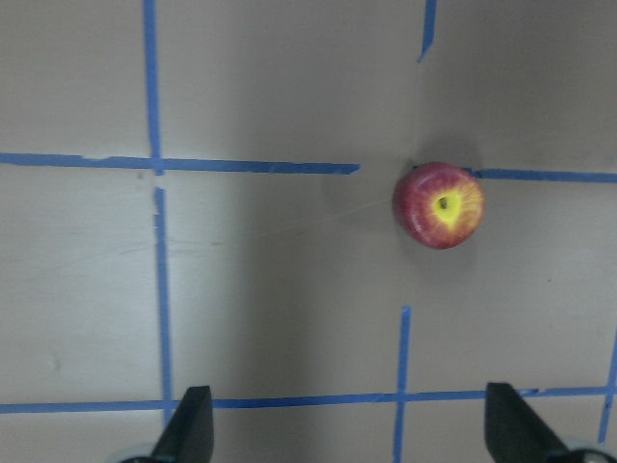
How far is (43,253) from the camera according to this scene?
408mm

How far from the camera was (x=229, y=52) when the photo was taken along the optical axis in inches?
15.38

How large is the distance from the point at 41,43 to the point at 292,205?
25.2cm

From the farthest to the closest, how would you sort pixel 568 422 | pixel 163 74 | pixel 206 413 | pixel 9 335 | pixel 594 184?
1. pixel 568 422
2. pixel 594 184
3. pixel 9 335
4. pixel 163 74
5. pixel 206 413

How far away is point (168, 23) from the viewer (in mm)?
381

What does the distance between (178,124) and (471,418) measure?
0.430 meters

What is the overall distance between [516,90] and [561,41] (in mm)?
61

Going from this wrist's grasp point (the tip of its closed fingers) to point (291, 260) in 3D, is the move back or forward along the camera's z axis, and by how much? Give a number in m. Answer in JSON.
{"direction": "forward", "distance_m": 0.274}

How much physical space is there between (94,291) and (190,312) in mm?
90

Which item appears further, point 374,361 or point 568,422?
point 568,422

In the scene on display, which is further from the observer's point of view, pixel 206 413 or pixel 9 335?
pixel 9 335

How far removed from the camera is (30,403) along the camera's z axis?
1.425ft

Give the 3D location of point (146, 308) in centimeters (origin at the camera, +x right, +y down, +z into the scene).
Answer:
(-15.8, 7.2, 42.8)

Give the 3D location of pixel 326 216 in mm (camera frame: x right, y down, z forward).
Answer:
(15, -16, 429)

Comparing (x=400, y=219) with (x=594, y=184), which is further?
(x=594, y=184)

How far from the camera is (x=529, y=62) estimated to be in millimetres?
420

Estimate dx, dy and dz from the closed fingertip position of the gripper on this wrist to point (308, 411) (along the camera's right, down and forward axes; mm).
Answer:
(-16, 129, 307)

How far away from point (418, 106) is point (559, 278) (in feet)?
0.774

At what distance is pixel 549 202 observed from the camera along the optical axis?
1.478 feet

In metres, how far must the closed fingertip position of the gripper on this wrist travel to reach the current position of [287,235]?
0.276

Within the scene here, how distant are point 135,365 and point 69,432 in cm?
9.8

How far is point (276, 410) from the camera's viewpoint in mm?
463

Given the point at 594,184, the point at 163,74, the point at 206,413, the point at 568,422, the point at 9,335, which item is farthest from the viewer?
the point at 568,422

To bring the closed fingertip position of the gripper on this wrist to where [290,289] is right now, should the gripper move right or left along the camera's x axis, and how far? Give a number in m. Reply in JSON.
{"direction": "left", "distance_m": 0.033}

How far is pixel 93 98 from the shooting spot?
1.268 feet

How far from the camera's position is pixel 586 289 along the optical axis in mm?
475

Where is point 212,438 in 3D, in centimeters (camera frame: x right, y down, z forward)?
(-3.3, 6.8, 14.9)
